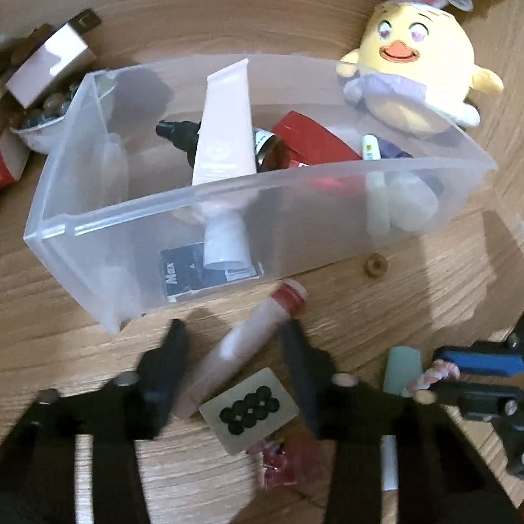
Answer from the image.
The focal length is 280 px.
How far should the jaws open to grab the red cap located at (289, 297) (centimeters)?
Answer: About 1.5 cm.
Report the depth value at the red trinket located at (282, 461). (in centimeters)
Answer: About 8.9 cm.
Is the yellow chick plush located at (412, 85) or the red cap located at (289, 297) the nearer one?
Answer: The red cap.
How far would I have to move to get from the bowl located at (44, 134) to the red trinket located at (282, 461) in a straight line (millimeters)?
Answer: About 258 mm.
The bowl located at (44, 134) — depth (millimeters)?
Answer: About 161 mm.
